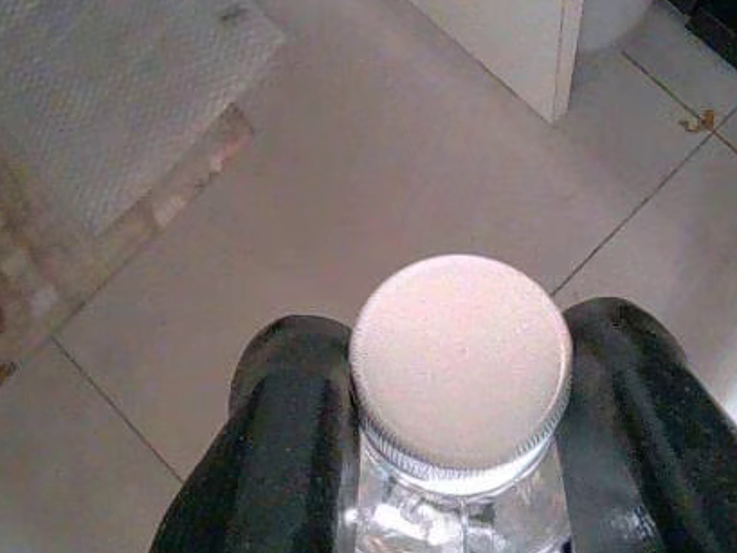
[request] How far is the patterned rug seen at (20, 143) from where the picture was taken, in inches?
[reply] 31.7
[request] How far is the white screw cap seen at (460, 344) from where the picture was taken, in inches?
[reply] 3.4
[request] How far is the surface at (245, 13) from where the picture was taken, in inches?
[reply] 29.5
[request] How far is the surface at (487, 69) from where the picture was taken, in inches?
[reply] 27.0
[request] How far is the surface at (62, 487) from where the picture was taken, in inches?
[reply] 30.5
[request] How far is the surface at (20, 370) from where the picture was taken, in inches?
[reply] 31.1
